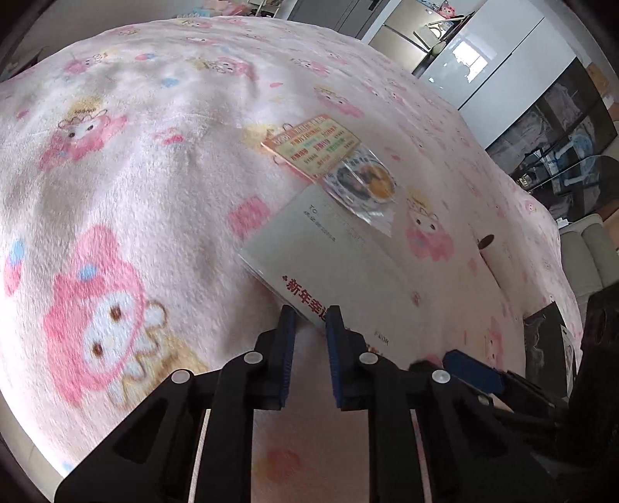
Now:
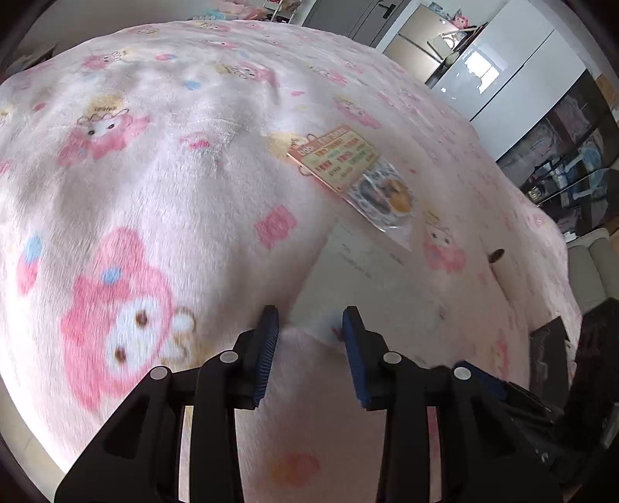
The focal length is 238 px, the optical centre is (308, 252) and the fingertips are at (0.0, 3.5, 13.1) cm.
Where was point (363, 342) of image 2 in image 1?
[340, 341]
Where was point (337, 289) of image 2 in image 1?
[314, 278]
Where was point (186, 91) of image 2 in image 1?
[163, 88]
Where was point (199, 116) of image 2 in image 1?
[174, 112]
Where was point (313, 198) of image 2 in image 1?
[287, 187]
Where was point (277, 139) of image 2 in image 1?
[253, 131]
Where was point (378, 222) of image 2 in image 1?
[356, 209]
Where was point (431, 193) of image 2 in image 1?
[416, 180]
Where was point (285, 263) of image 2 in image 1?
[257, 253]
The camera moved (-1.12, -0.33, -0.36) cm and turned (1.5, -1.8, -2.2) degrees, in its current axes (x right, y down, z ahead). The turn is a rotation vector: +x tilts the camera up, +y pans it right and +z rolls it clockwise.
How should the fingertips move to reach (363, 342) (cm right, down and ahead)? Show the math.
In image 1: (340, 341)
Lens distortion: too large to triangulate
Estimated depth ≈ 8.8 cm
Right of the camera ≈ 2.2 cm
Down from the camera ≈ 3.6 cm
Offset = (right, down, depth) - fingertips = (2.2, 3.6, 8.8) - (0.0, 3.5, 13.1) = (2.2, 0.1, -4.3) cm
Between the fingers? maybe
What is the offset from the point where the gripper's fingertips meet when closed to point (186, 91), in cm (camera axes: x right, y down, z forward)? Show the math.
In image 1: (163, 88)
Lens distortion: too large to triangulate
Estimated depth ≈ 17.9 cm
Right of the camera ≈ -12.5 cm
Down from the camera ≈ -16.5 cm
Offset = (right, down, depth) - fingertips = (-12.5, -16.5, 17.9) - (0.0, 3.5, 13.1) = (-12.5, -20.0, 4.8) cm
Between the fingers? no
